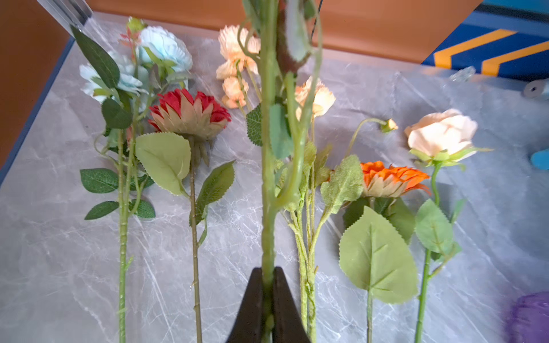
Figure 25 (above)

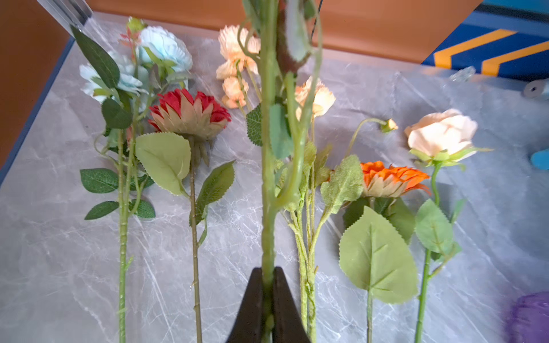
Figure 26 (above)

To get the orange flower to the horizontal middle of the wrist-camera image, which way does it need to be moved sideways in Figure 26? left
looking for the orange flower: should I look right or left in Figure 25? right
